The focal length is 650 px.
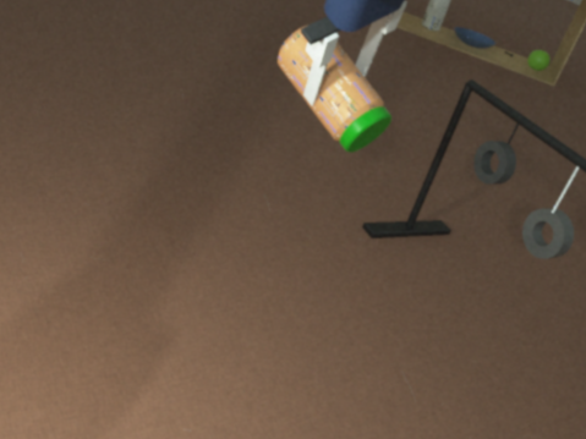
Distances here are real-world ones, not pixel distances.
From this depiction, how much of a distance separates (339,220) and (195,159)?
25.2 centimetres

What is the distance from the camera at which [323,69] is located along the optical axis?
63.1 cm

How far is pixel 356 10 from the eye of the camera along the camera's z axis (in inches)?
21.45

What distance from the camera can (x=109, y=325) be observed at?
27.23 inches

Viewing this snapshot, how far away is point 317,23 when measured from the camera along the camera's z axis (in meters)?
0.575

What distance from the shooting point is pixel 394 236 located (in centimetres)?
100.7

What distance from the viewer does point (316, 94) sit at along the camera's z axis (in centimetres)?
67.2

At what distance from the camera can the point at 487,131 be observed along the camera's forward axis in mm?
1575

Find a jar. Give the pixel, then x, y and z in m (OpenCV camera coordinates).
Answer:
(338, 94), at (0.047, -0.129, 0.673)

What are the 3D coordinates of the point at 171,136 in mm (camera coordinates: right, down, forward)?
(-201, -138, 1098)

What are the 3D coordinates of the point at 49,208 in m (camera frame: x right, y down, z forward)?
(-0.307, -0.014, 0.839)

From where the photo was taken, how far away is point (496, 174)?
844 mm

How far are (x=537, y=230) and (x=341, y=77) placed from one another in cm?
34.1
